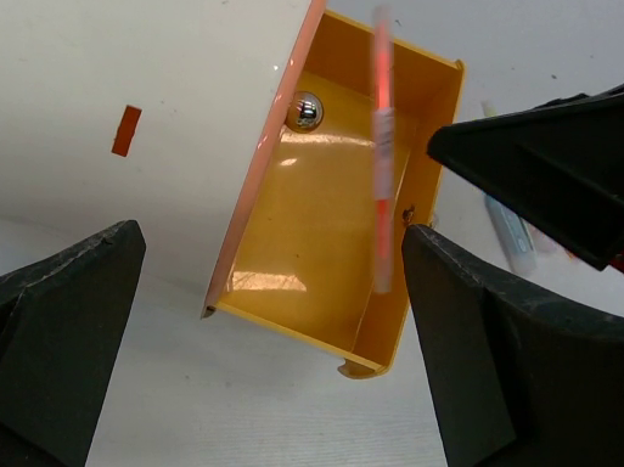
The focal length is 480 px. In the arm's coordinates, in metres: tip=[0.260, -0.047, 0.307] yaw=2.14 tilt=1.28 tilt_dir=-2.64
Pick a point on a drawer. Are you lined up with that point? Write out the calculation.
Drawer: pixel (297, 314)
Going straight down, the gripper lands at: (210, 322)
Error right in the image ≈ 0.055 m
Error up in the image ≈ -0.002 m
Image right, in the arm's axes = (cos(yaw), sin(yaw)) = (cos(2.14), sin(2.14)) = (-0.539, 0.842)
Image up, in the arm's axes = (-sin(yaw), cos(yaw)) = (-0.842, -0.539)
Move = error right * image right + error up * image up = 0.055 * (-0.539, 0.842) + (-0.002) * (-0.842, -0.539) = (-0.028, 0.047) m
Target = tip + move = (0.260, -0.047) + (-0.028, 0.047) = (0.232, 0.000) m
Length of the move = sqrt((-0.028)^2 + 0.047^2) = 0.055 m
Lined up (within 0.02 m)? 0.055 >= 0.02, so no
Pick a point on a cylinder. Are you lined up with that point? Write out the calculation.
Cylinder: pixel (91, 66)
Going straight down, the gripper lands at: (210, 322)
Error right in the image ≈ -0.073 m
Error up in the image ≈ 0.083 m
Image right, in the arm's axes = (cos(yaw), sin(yaw)) = (cos(2.14), sin(2.14)) = (-0.539, 0.842)
Image up, in the arm's axes = (-sin(yaw), cos(yaw)) = (-0.842, -0.539)
Move = error right * image right + error up * image up = -0.073 * (-0.539, 0.842) + 0.083 * (-0.842, -0.539) = (-0.031, -0.106) m
Target = tip + move = (0.260, -0.047) + (-0.031, -0.106) = (0.229, -0.153) m
Length of the move = sqrt((-0.031)^2 + (-0.106)^2) = 0.110 m
Lined up (within 0.02 m)? 0.110 >= 0.02, so no
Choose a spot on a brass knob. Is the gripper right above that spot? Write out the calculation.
Brass knob: pixel (305, 110)
Going straight down, the gripper lands at: (210, 322)
Error right in the image ≈ 0.031 m
Error up in the image ≈ 0.091 m
Image right, in the arm's axes = (cos(yaw), sin(yaw)) = (cos(2.14), sin(2.14)) = (-0.539, 0.842)
Image up, in the arm's axes = (-sin(yaw), cos(yaw)) = (-0.842, -0.539)
Move = error right * image right + error up * image up = 0.031 * (-0.539, 0.842) + 0.091 * (-0.842, -0.539) = (-0.093, -0.023) m
Target = tip + move = (0.260, -0.047) + (-0.093, -0.023) = (0.167, -0.070) m
Length of the move = sqrt((-0.093)^2 + (-0.023)^2) = 0.096 m
Lined up (within 0.02 m)? 0.096 >= 0.02, so no
